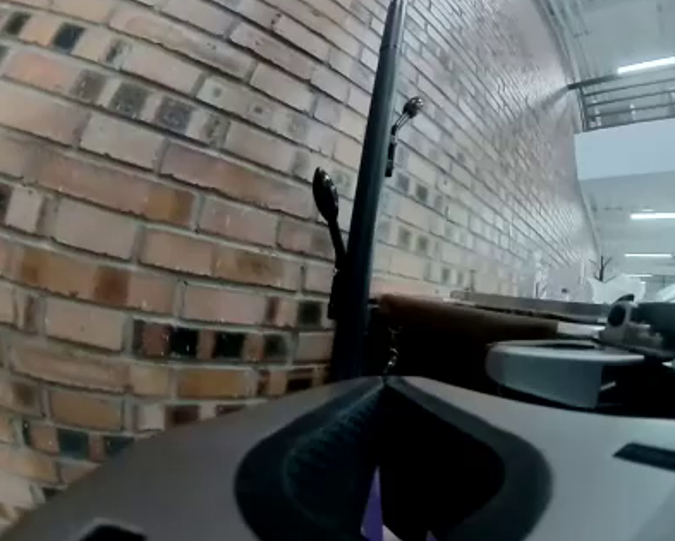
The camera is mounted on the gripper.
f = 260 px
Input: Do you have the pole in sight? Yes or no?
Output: Yes.
